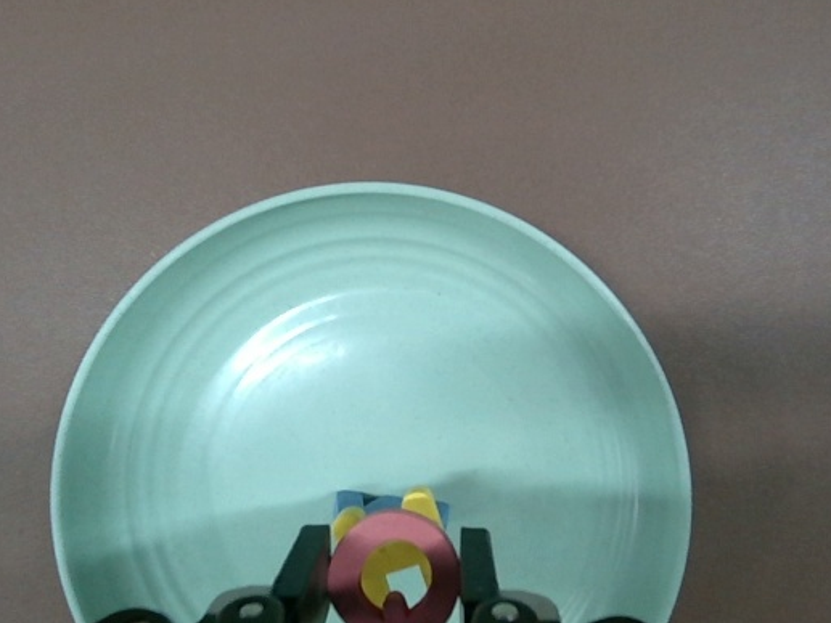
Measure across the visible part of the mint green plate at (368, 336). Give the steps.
Physical span ~ 18.8 cm
Edge pixels: (65, 402), (675, 408)
Span in pixels = sqrt((675 - 65)**2 + (408 - 402)**2) = 610 px
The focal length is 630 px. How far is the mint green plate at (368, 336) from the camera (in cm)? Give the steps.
Distance = focal length * physical span / span in pixels = 630 * 18.8 / 610 = 19.4 cm
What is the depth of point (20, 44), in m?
0.219
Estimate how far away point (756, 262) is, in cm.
21.8
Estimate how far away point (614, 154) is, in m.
0.218
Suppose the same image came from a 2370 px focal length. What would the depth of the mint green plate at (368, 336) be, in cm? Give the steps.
Distance = focal length * physical span / span in pixels = 2370 * 18.8 / 610 = 73.0 cm
